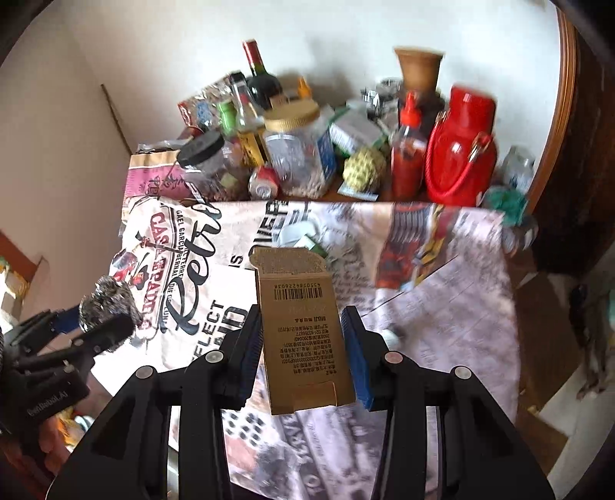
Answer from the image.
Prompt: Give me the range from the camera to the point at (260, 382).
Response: 0.246m

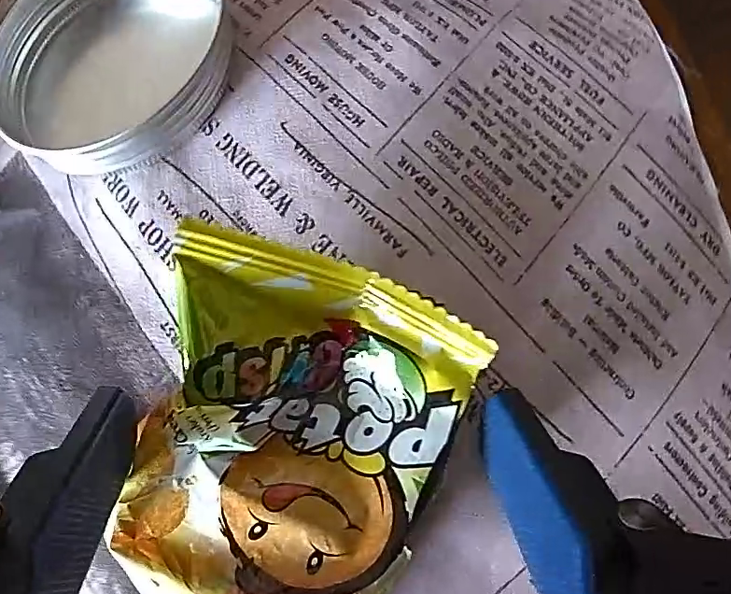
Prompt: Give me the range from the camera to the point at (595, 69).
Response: 0.132m

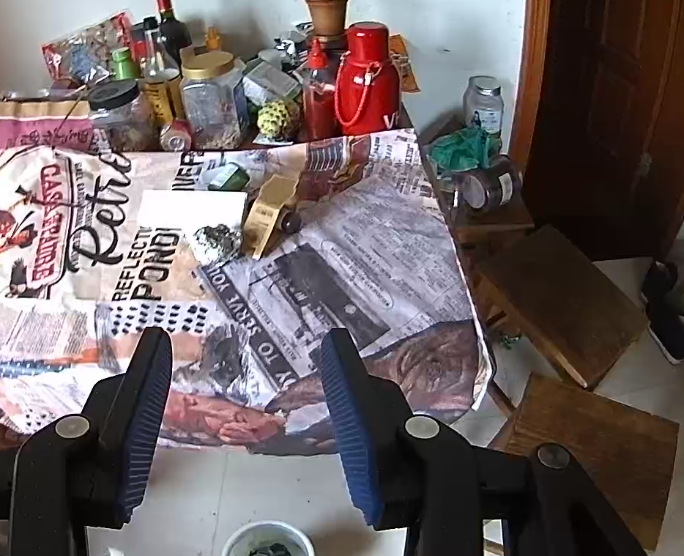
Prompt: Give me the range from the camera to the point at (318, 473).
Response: 1.046m

